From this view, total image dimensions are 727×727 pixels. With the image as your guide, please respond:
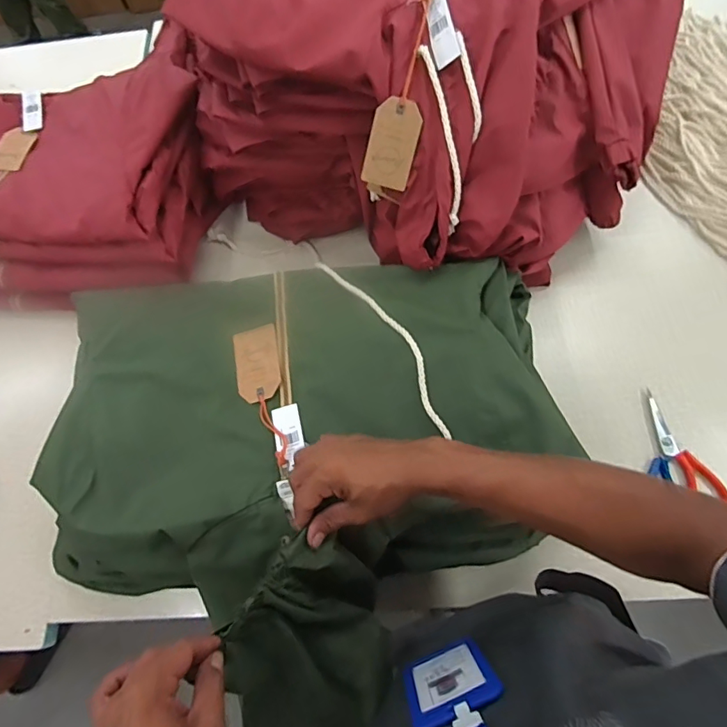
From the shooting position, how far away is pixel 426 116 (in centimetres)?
57.7

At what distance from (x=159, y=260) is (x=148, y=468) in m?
0.306

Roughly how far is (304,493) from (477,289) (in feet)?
1.134

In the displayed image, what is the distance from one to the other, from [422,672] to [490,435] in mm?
241

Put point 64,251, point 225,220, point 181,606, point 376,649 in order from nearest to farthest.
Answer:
1. point 376,649
2. point 181,606
3. point 64,251
4. point 225,220

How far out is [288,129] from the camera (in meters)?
0.651

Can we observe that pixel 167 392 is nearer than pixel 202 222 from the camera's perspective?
Yes

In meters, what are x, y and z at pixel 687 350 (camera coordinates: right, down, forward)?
(0.473, -0.019, 0.719)

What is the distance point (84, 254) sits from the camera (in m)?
0.724

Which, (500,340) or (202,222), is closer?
(500,340)

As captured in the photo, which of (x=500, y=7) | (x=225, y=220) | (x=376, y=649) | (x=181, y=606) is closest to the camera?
(x=376, y=649)

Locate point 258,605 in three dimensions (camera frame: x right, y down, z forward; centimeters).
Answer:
(-9.0, 20.7, 41.9)

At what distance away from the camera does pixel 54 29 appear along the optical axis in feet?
6.561

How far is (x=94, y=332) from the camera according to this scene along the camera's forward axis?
61.9 cm

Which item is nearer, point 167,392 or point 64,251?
point 167,392

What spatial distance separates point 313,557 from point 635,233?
2.317ft

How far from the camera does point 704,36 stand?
2.927 feet

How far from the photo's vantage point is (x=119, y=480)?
1.832ft

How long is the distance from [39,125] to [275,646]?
87.6 centimetres

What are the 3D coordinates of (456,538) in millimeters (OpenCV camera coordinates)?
(105, 199, 558)

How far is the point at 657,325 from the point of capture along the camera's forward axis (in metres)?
0.736

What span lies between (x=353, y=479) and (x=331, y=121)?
46.4 centimetres

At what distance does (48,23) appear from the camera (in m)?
1.973
